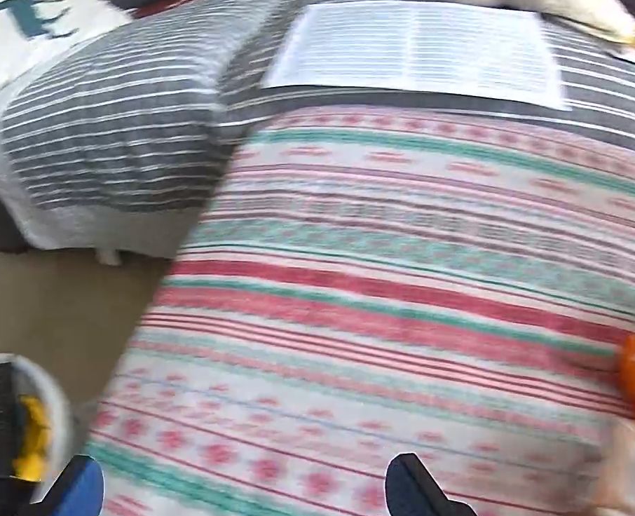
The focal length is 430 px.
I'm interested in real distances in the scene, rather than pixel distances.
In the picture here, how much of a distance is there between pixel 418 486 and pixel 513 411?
144 mm

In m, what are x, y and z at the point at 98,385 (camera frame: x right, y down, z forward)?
(-0.348, 0.196, 0.605)

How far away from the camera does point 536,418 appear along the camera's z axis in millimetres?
199

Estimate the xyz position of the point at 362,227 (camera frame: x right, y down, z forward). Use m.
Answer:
(0.032, -0.022, 0.306)

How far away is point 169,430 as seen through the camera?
21.4 cm

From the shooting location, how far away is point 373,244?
0.962ft

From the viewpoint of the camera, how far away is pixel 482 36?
408 mm

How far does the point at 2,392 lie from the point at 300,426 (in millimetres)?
217

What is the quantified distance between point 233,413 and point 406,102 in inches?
12.45

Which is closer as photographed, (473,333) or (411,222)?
(473,333)

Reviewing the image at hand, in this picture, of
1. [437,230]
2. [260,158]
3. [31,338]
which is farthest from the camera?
[31,338]

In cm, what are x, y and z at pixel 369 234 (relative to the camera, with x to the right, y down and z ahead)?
(3.6, -1.7, 30.0)

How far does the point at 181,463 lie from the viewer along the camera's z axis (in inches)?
7.91

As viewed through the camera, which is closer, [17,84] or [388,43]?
[388,43]

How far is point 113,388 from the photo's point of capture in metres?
0.246

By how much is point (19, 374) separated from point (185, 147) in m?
0.335

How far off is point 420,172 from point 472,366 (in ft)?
0.563

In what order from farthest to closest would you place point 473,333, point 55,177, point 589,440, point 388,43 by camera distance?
1. point 55,177
2. point 388,43
3. point 473,333
4. point 589,440

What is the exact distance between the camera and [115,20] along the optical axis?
29.11 inches

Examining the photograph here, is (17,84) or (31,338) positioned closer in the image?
(17,84)

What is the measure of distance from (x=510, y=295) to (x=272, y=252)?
0.161m

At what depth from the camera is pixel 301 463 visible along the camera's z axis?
0.647 feet

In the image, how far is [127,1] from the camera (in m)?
0.799
